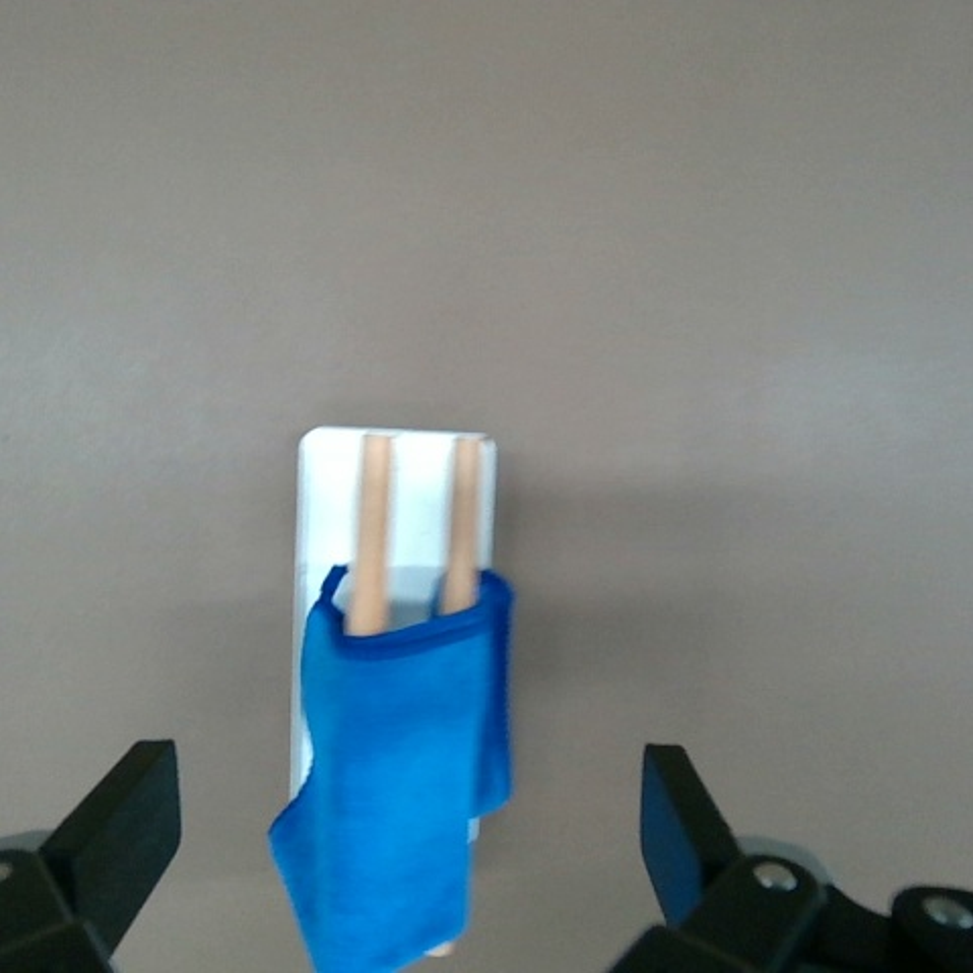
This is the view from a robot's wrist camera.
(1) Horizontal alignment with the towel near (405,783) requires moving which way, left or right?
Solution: Left.
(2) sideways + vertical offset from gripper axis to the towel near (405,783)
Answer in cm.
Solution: Left 1.3 cm; down 7.3 cm.
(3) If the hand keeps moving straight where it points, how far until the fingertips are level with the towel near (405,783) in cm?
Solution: Approx. 15.9 cm.
